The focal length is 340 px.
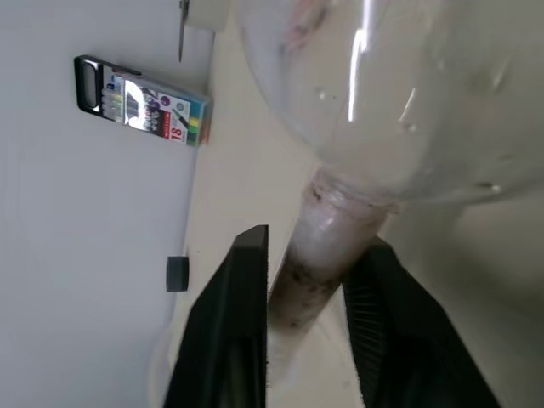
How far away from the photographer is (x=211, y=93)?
1.487ft

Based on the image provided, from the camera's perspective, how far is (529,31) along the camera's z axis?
0.246 ft

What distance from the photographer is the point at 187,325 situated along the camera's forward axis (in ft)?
0.208

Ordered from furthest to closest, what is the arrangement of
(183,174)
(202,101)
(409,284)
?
1. (183,174)
2. (202,101)
3. (409,284)

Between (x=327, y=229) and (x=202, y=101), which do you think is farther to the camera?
(x=202, y=101)

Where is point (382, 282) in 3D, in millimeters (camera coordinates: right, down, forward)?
(23, 16, 69)

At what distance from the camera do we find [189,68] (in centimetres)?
46.7

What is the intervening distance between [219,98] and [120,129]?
0.198 m

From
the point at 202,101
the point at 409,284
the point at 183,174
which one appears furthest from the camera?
the point at 183,174

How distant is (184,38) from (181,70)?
0.042 metres

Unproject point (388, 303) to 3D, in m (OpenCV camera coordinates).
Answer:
(0.023, 0.019, 0.065)

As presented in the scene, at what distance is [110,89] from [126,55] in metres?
0.051

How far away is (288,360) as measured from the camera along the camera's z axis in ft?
0.336

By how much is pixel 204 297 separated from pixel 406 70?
0.077 m

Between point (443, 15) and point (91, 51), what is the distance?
1.547 ft

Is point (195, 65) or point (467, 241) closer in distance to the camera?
point (467, 241)

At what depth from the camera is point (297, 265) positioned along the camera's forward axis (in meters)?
0.080

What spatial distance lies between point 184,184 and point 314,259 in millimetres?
531

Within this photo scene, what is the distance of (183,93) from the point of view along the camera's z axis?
42.2 cm

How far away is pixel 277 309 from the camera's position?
9.0cm

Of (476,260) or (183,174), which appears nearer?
(476,260)

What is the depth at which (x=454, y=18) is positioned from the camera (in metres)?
0.080

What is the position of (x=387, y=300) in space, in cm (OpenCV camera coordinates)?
(2.3, 1.9, 6.5)
